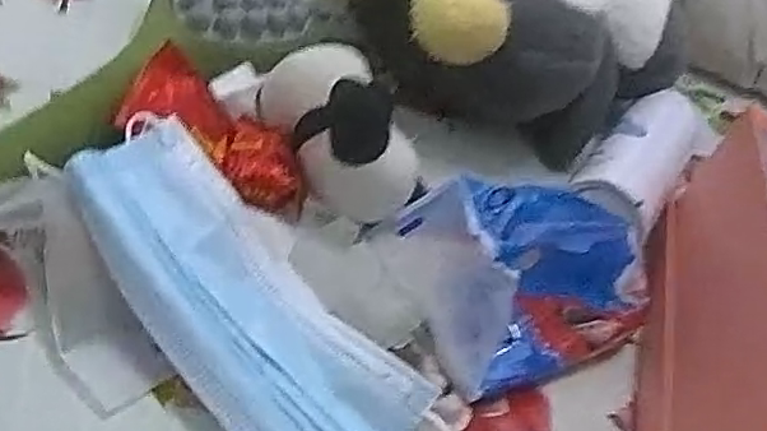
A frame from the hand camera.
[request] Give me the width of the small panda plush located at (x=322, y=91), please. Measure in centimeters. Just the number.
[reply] 5.6
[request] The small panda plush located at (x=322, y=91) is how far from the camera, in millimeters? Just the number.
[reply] 477
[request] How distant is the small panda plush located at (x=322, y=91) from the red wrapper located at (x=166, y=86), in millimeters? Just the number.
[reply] 80
